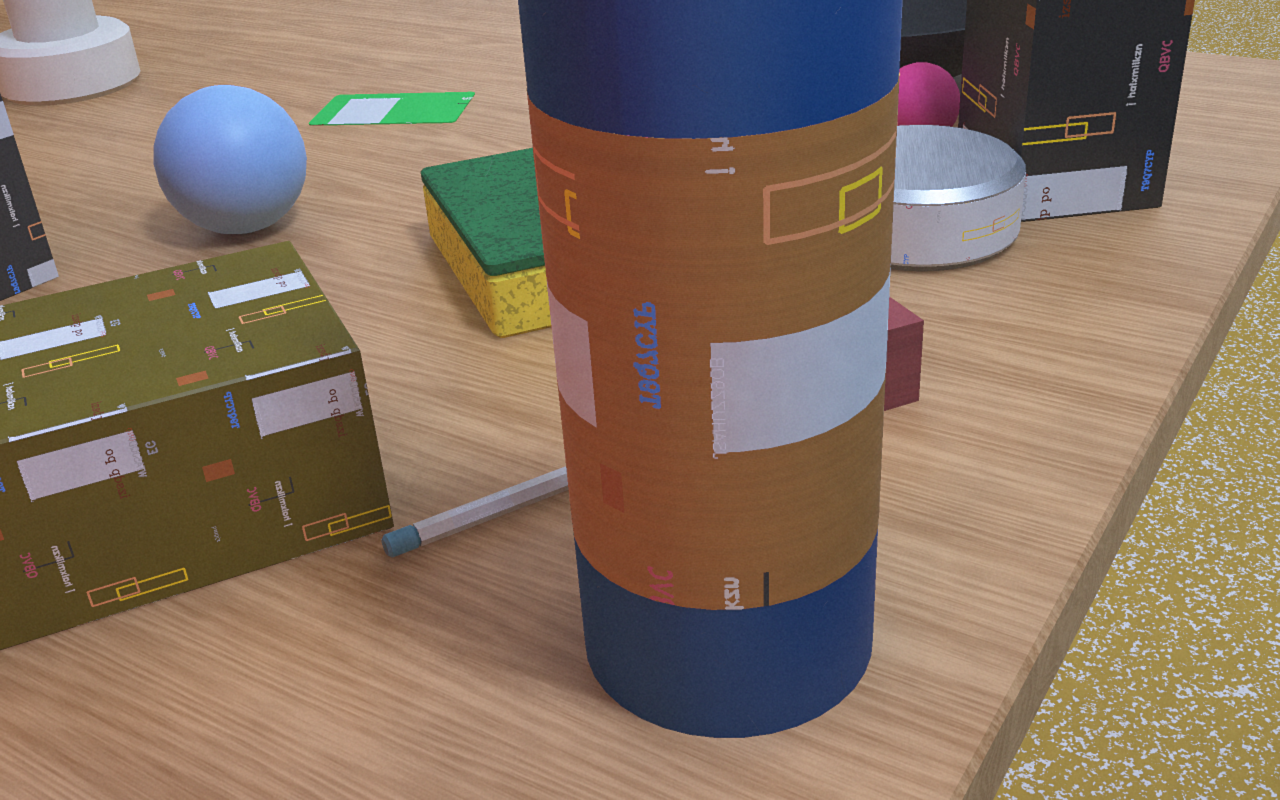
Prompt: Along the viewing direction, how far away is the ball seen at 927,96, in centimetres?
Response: 62.0

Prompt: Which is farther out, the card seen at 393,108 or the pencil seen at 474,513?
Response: card

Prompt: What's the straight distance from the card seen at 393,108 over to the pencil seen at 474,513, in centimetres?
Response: 42.3

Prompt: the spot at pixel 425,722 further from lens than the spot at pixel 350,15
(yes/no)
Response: No.

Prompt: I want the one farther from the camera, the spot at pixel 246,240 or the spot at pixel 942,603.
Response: spot at pixel 246,240

